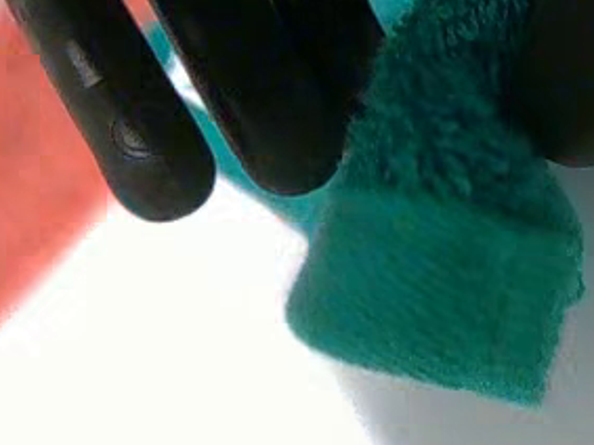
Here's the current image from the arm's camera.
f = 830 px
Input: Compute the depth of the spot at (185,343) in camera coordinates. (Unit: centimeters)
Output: approx. 31.8 centimeters
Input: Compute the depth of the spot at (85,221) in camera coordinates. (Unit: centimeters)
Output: approx. 39.5 centimeters
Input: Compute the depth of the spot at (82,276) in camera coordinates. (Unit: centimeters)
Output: approx. 37.4 centimeters
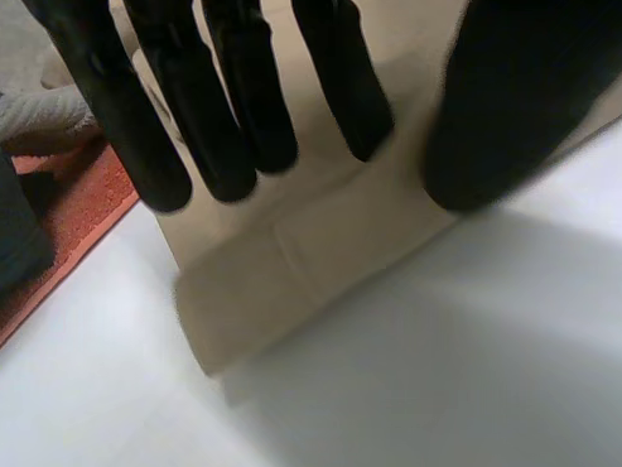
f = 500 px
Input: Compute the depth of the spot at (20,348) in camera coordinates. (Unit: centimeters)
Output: approx. 20.5 centimeters
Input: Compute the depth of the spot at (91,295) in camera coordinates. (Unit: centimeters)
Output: approx. 20.6 centimeters
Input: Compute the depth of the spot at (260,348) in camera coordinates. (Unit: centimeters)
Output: approx. 14.9 centimeters
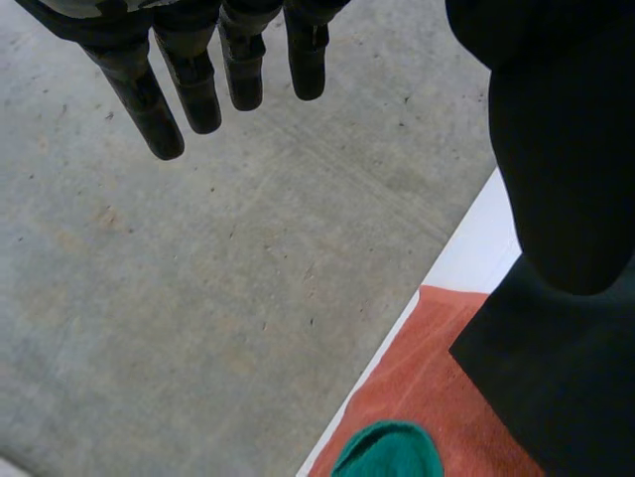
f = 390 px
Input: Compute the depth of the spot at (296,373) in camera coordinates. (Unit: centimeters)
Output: approx. 54.1 centimeters
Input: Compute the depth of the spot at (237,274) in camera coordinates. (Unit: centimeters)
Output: approx. 53.9 centimeters
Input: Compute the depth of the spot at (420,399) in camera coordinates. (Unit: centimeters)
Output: approx. 33.8 centimeters
